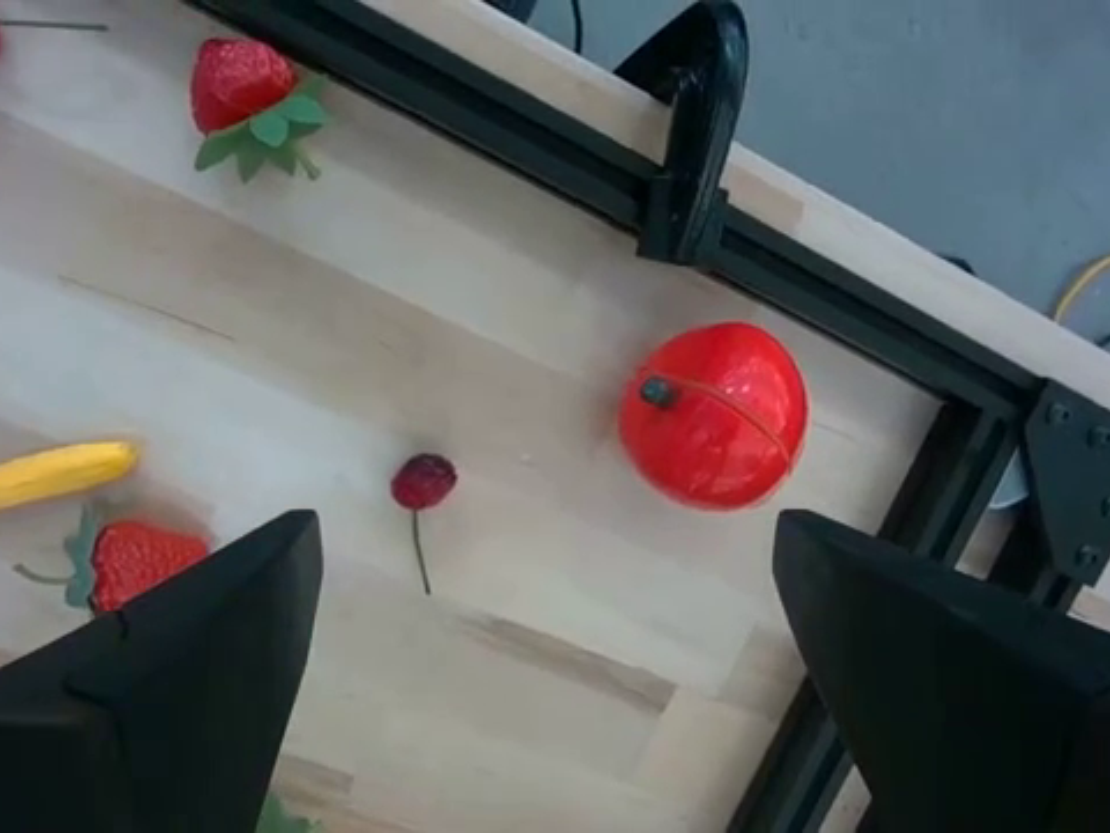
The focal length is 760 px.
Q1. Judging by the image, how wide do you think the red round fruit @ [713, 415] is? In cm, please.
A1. 5.8 cm

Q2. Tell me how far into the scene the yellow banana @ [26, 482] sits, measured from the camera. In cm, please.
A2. 23.2 cm

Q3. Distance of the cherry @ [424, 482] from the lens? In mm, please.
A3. 242 mm

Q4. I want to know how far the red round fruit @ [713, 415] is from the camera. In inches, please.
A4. 8.7 in

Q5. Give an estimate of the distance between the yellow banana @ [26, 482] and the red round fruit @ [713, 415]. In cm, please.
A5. 21.0 cm

